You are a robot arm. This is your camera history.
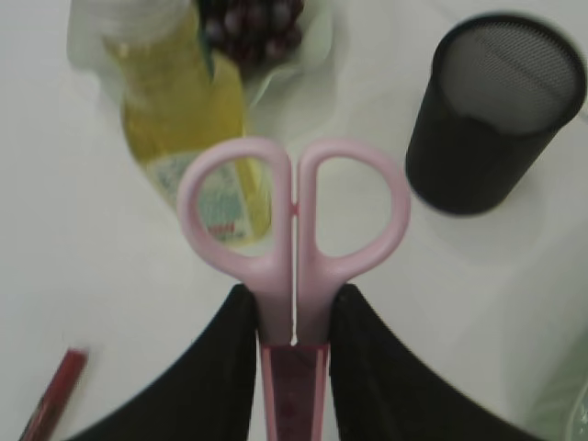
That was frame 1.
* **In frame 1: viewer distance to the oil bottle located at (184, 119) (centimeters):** 21
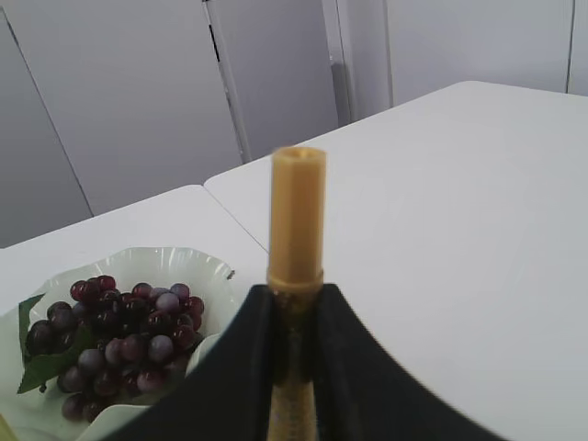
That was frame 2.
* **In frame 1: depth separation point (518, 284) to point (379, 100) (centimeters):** 8
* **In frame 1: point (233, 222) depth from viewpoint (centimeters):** 29
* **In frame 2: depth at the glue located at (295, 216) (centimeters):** 10
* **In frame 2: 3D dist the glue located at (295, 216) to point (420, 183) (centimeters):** 52
